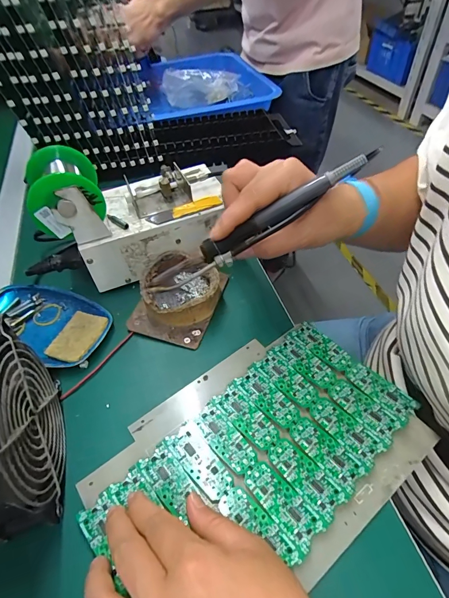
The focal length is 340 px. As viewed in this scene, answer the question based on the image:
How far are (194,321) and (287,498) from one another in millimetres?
184

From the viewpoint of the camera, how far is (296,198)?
0.276 m

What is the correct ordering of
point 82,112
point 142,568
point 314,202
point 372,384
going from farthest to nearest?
point 82,112 → point 372,384 → point 314,202 → point 142,568

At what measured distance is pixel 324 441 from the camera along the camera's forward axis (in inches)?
10.85

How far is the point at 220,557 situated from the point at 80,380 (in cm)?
20.9

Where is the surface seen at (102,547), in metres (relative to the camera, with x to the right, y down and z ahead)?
(-0.084, 0.171, 0.235)

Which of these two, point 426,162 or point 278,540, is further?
point 426,162

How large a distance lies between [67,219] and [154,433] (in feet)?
0.708

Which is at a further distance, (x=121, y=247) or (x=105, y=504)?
(x=121, y=247)

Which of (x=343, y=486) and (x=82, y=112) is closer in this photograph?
(x=343, y=486)

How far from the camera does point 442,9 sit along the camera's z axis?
1913 mm

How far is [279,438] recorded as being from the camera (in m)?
0.279

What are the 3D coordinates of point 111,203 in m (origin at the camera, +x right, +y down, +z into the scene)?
(-0.134, -0.113, 0.405)

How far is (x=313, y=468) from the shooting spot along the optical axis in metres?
0.263

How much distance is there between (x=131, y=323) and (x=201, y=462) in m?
0.162

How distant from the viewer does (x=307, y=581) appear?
222 mm

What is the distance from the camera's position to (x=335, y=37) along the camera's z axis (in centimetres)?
71.4

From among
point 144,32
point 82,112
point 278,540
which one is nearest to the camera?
point 278,540

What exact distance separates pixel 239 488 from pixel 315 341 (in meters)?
0.151

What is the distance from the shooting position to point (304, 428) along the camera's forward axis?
11.17 inches

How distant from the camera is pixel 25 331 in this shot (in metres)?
0.368

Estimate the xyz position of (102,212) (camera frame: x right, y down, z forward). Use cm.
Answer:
(-12.3, -8.7, 34.3)

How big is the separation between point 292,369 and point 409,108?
8.660 feet
